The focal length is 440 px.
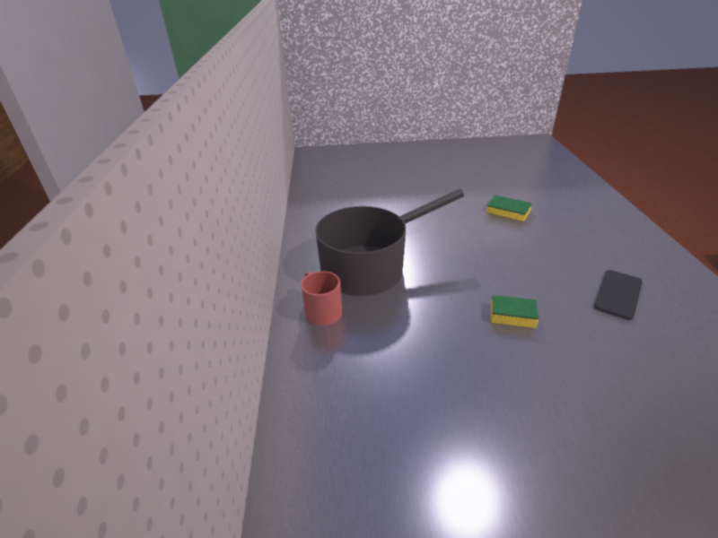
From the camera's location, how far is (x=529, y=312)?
0.868 metres

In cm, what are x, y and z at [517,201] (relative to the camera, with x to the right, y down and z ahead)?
(44.1, -18.9, 123.9)

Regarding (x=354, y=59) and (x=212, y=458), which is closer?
(x=212, y=458)

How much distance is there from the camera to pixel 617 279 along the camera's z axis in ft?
3.200

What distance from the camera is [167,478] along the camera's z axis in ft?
1.206

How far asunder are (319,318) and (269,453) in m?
0.284

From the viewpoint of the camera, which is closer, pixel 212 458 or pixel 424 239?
pixel 212 458

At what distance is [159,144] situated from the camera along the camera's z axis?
39.5cm

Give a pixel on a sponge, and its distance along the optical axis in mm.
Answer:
(514, 311), 871 mm

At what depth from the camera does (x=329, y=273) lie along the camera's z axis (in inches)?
35.74

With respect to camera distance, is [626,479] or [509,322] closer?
[626,479]

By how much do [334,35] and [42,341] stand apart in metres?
1.489

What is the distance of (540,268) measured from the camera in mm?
1029

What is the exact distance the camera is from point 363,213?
106.7 centimetres

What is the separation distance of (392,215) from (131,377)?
77.9 cm

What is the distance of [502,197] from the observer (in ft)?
4.131

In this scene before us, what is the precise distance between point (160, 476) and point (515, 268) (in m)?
0.871

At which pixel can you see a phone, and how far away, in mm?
(618,294), 934 mm

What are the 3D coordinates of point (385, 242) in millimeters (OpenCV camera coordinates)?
(65, -65, 1089)

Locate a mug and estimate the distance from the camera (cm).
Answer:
(321, 304), 86.4 cm
